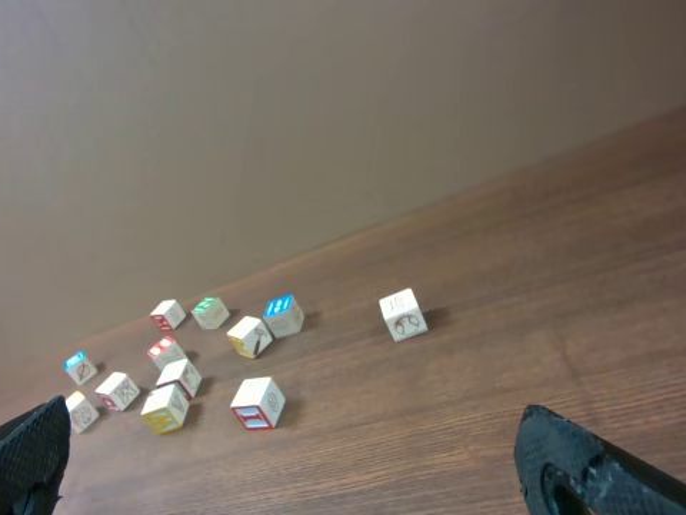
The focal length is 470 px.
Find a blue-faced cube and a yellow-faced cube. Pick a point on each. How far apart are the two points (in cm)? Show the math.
Blue-faced cube: pixel (283, 315), depth: about 47.4 cm
Yellow-faced cube: pixel (165, 408), depth: about 42.3 cm
Offset in the image plane: about 13.3 cm
Depth offset = 47.4 - 42.3 = 5.1 cm
Total distance = sqrt(offset in the image plane^2 + depth offset^2) = sqrt(13.3^2 + 5.1^2) = 14.2 cm
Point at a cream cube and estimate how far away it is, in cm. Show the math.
Position in the image: (257, 405)
Opposite edges: (243, 381), (273, 426)
Apparent span = sqrt((273 - 243)^2 + (426 - 381)^2) = 54 px
Actual span: about 4.5 cm
Depth = focal length * actual span / apparent span = 470 * 4.5 / 54 = 39.2 cm
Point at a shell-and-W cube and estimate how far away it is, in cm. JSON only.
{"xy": [209, 312], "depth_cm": 56.9}
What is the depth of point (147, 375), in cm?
55.3
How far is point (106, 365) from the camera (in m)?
0.632
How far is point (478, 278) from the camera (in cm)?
42.1
